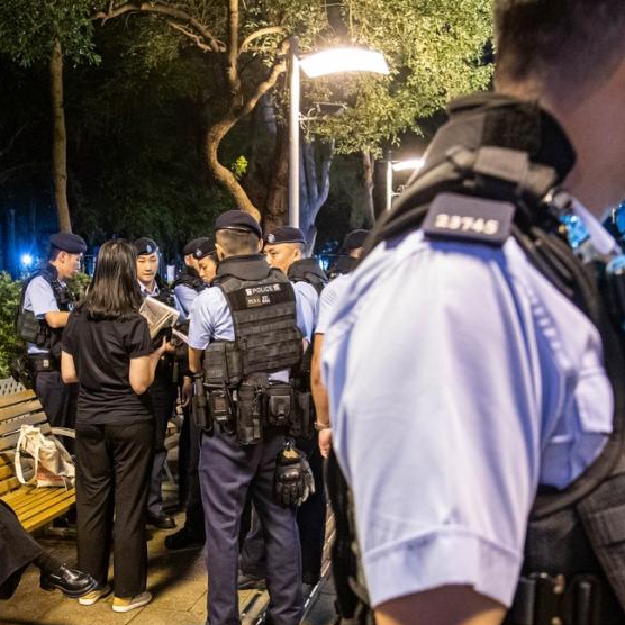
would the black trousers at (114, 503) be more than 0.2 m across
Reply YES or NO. YES.
